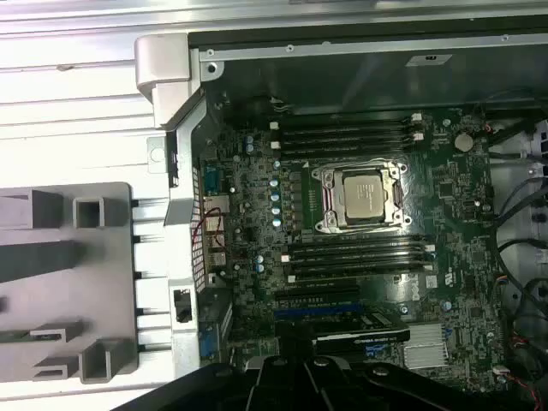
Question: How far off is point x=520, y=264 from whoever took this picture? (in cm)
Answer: Its depth is about 36.3 centimetres.

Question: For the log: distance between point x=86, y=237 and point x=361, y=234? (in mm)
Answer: That's roughly 296 millimetres.

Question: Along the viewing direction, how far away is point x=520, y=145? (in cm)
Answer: 37.3 centimetres or so.

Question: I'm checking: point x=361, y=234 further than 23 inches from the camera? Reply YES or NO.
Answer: NO

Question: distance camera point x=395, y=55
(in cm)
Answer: Around 22.5 centimetres.

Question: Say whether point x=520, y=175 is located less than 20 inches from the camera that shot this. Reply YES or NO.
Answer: YES

